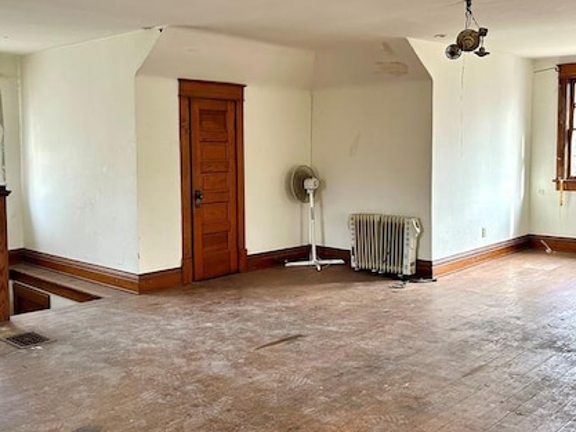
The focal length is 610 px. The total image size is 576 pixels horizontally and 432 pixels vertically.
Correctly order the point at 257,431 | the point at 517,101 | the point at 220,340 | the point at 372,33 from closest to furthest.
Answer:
the point at 257,431
the point at 220,340
the point at 372,33
the point at 517,101

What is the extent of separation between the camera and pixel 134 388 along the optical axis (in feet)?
12.1

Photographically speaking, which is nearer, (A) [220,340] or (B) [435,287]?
(A) [220,340]

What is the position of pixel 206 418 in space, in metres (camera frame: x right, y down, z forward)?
(-0.44, 1.08, 3.27)

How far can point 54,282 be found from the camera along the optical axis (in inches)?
259

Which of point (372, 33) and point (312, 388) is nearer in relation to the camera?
point (312, 388)

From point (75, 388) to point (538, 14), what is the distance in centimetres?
465

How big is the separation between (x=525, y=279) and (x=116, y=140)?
4.59 meters

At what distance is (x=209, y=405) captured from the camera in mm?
3439

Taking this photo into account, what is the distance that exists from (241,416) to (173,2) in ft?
9.79

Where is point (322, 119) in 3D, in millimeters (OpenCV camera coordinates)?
(433, -1216, 7582)

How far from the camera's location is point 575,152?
816cm

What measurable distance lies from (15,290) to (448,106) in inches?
216

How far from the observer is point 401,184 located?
272 inches

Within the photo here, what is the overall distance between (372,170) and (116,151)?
2918mm

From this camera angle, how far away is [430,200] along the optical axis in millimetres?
6636

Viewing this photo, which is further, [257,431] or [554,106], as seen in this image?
[554,106]

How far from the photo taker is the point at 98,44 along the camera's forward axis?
6175mm

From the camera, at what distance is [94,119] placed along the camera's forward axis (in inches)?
249

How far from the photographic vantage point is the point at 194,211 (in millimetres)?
6430

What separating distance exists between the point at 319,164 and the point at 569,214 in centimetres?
351

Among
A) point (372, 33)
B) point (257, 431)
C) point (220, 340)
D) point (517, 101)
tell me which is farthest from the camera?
point (517, 101)

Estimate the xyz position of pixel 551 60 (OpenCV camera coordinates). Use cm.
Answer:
(354, -210, 811)
